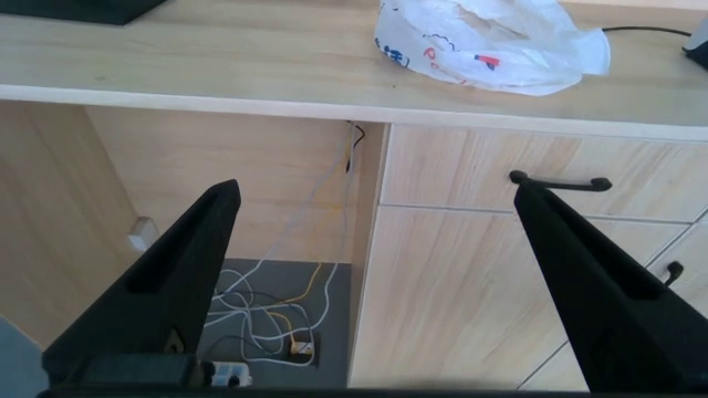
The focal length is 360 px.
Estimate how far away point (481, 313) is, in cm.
67.5
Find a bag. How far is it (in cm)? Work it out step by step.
Position in the image: (486, 44)
Endpoints: (378, 48), (610, 48)
Size in pixels = 610 − 378 = 232 px
Actual size ≈ 24.7 cm
Distance from the camera = focal length × actual size ÷ size in pixels = 360 × 24.7 ÷ 232 = 38.3 cm
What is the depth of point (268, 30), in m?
0.541
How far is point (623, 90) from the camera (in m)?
0.454
